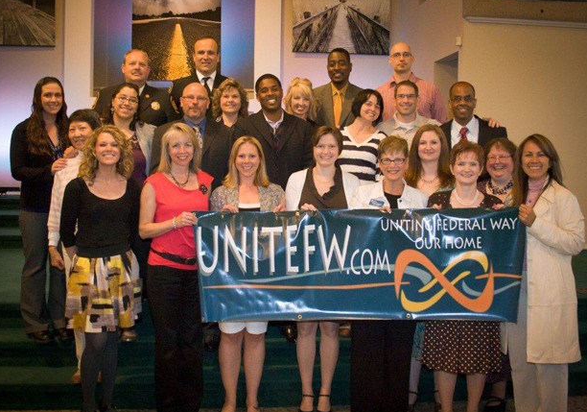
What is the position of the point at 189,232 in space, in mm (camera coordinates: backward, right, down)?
(-3783, -611, 158)

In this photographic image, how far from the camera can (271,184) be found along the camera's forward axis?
407 centimetres

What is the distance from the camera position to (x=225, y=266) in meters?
3.74

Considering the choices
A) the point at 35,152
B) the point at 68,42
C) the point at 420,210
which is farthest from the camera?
the point at 68,42

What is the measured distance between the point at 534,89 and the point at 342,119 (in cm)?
364

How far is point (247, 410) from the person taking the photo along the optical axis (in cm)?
404

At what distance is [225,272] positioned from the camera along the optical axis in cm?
374

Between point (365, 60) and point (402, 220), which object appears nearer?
point (402, 220)

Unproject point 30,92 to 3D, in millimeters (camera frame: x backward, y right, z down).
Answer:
(-9799, -4001, -1720)

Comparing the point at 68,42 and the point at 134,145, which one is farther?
the point at 68,42

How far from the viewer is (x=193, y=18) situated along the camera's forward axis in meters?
9.63

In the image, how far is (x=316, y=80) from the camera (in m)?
9.94

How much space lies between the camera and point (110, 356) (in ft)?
12.4

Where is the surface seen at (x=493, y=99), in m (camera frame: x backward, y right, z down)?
(-7.96, 2.47, -1.32)

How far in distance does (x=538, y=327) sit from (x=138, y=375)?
265 cm

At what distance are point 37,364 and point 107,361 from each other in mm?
1147

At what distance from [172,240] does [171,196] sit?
26 centimetres

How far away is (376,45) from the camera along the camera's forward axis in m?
9.83

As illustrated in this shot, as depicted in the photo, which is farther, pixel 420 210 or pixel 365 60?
pixel 365 60

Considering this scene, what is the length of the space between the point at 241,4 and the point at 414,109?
5554 millimetres

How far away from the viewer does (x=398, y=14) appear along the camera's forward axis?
9.81 metres

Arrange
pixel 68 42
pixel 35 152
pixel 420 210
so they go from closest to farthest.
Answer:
1. pixel 420 210
2. pixel 35 152
3. pixel 68 42

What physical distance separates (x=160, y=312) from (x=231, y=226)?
64 cm
